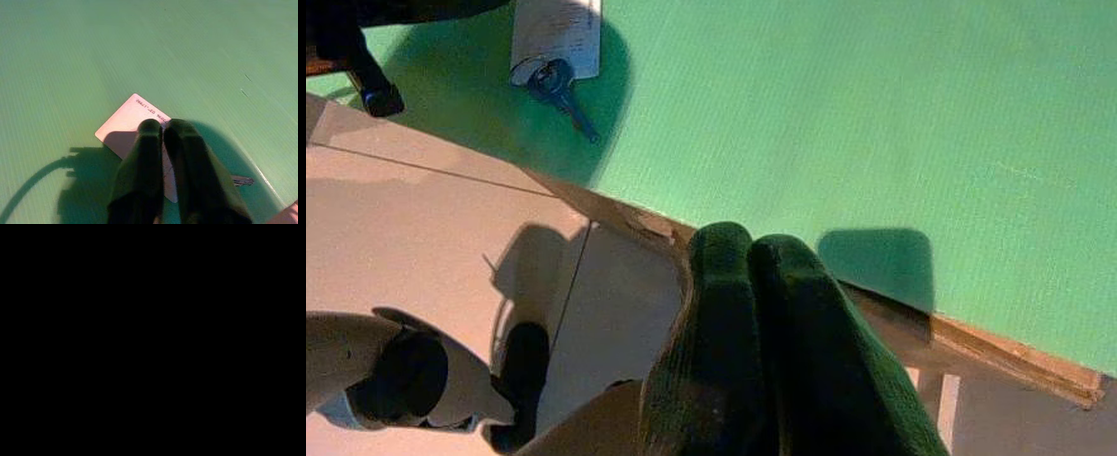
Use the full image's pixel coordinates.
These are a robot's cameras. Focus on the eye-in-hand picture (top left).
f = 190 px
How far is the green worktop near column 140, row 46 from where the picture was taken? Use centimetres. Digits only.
17.9
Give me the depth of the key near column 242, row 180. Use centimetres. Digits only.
12.8
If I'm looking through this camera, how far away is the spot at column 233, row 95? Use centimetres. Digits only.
15.5
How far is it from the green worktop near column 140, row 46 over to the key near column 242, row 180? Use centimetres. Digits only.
14.0
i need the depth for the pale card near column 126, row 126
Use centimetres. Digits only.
13.6
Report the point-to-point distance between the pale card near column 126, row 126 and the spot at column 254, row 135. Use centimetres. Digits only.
9.5
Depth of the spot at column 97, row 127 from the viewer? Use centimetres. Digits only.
13.7
